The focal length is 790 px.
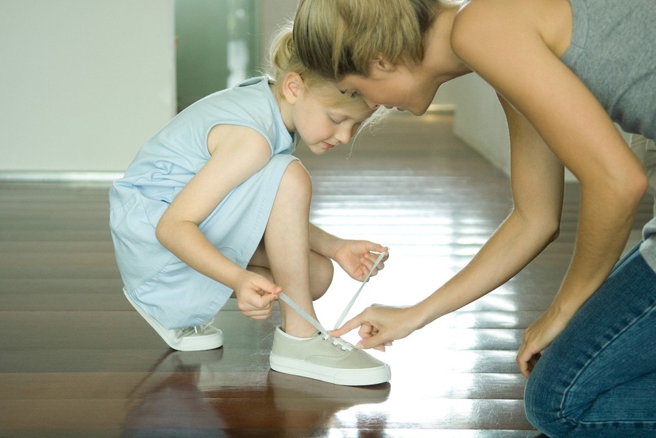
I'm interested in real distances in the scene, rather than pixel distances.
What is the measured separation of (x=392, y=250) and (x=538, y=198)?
1118 millimetres

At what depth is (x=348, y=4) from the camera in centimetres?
105

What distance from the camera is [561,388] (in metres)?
1.04

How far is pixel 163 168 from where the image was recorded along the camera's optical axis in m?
1.40

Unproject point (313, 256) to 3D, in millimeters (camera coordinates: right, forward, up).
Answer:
(-27, 1525, -72)

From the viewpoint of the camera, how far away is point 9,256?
2.10 meters

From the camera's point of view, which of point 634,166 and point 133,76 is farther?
point 133,76

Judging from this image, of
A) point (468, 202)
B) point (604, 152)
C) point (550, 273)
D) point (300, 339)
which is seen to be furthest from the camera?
point (468, 202)

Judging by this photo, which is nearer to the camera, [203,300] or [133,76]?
[203,300]

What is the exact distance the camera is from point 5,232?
2410 mm

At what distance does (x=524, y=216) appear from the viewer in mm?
1211

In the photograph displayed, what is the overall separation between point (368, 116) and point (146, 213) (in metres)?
0.42

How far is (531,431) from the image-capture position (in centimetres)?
111

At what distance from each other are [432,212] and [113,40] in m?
1.62

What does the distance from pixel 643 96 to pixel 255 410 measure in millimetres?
685

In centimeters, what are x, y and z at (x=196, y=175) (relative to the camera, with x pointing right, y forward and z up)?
(-21, 128, 7)

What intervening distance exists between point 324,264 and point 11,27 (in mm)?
2482

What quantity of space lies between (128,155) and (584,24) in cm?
286

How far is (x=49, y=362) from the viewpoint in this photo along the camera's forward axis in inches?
53.3

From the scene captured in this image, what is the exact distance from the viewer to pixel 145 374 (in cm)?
131

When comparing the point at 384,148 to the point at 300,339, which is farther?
the point at 384,148

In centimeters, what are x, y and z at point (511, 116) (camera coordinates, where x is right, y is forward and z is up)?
(28, 122, 16)

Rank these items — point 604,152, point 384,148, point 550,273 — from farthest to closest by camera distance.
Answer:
point 384,148 > point 550,273 > point 604,152
